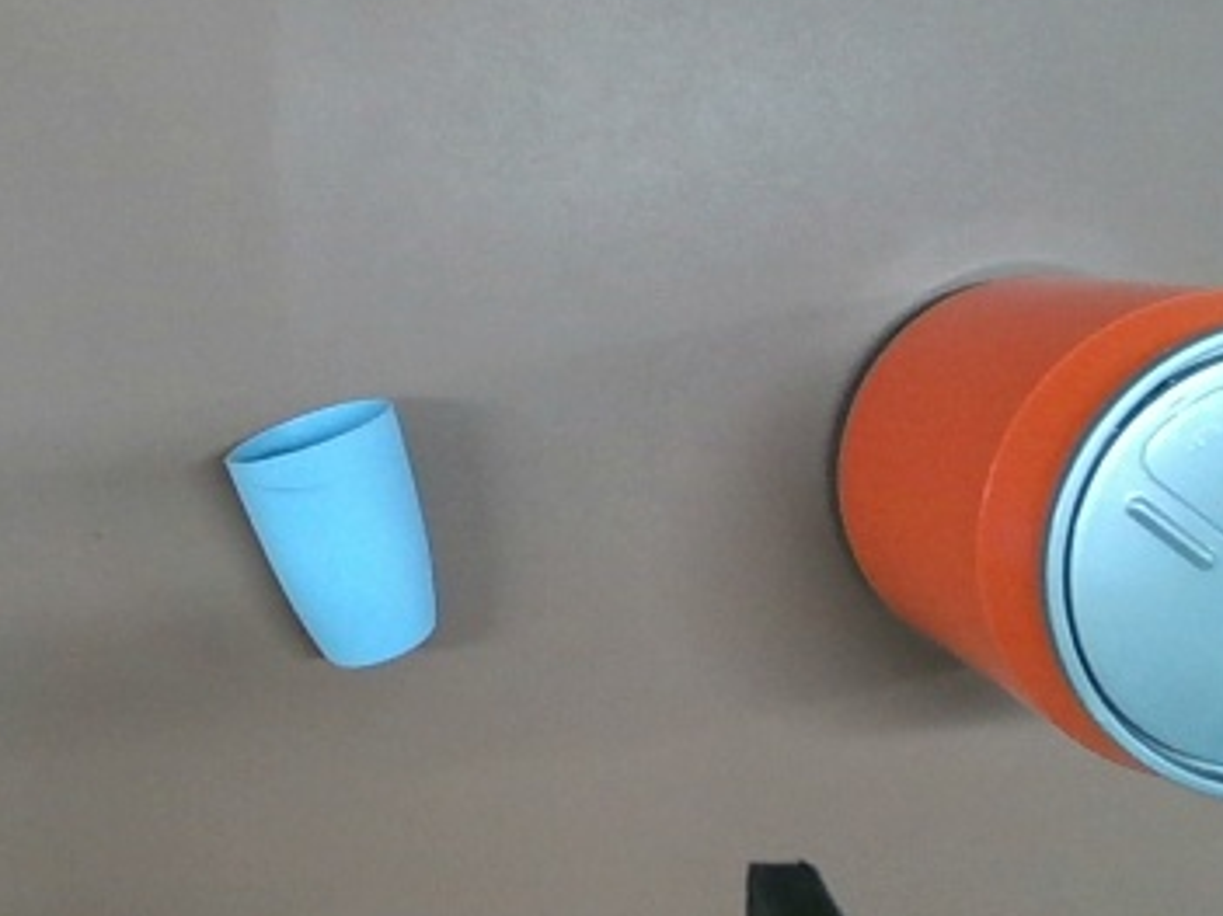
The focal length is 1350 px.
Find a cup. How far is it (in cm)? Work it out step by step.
Pixel: (329, 485)
Edge pixels: (305, 412), (369, 665)
Span in the image = sqrt((369 - 305)^2 + (665 - 412)^2) = 261 px
True span: about 12.0 cm
Distance from the camera = focal length * true span / span in the image = 1350 * 12.0 / 261 = 62.1 cm
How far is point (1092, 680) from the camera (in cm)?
44.6
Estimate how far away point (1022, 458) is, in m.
0.464
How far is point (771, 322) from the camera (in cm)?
62.9
